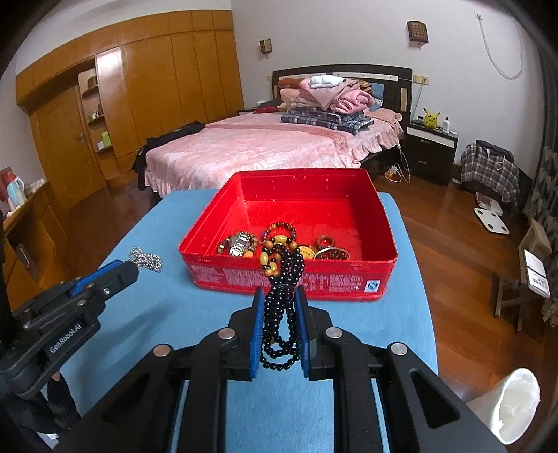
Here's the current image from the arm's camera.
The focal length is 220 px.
How far is the nightstand located at x=431, y=153 from where the picture was taken?
A) 4.72 m
B) 2.53 m
C) 0.73 m
D) 1.36 m
D)
How far is the bed located at x=265, y=146 from where the picture was taken?
A) 1.45 m
B) 0.91 m
B)
How far is the spot at pixel x=346, y=219 from where the picture was taken?
A) 0.62 m
B) 0.20 m
C) 0.35 m
D) 0.11 m
C)
